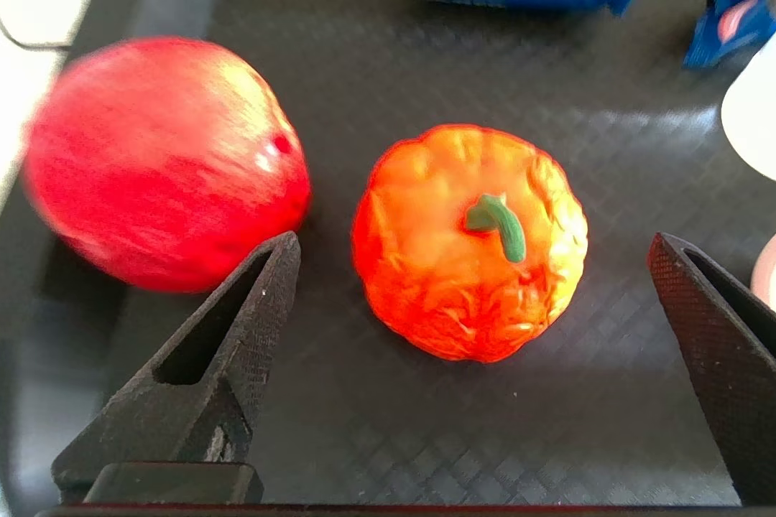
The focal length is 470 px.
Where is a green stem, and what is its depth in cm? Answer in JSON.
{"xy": [488, 216], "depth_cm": 12.3}
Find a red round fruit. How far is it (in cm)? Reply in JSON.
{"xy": [166, 174], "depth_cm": 13.0}
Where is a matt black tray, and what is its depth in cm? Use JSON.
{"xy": [565, 426], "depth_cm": 16.6}
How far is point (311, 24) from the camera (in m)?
0.232
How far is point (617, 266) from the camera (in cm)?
18.9
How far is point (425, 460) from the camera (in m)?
0.161
